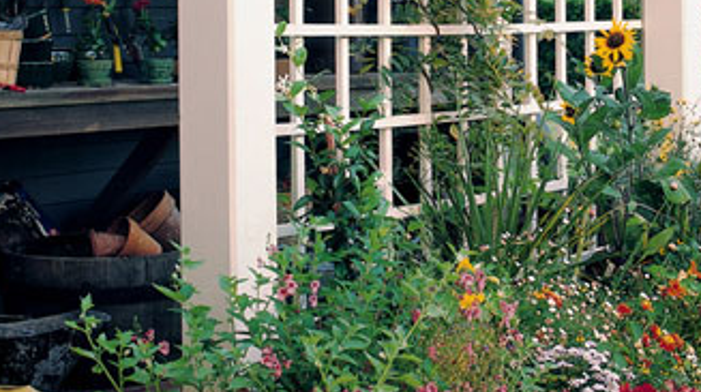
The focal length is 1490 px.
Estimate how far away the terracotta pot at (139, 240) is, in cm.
560.4
